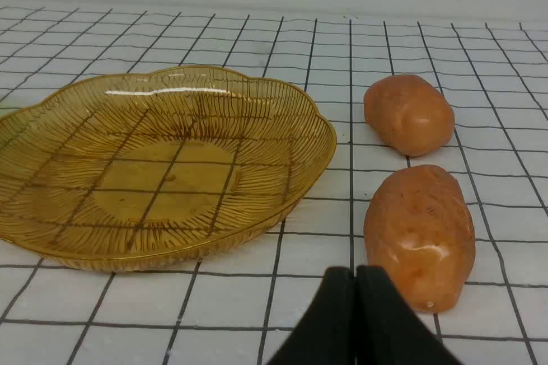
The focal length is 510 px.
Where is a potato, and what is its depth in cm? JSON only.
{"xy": [418, 228], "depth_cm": 27.6}
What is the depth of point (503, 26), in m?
0.729
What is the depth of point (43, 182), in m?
0.377
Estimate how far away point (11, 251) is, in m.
0.326
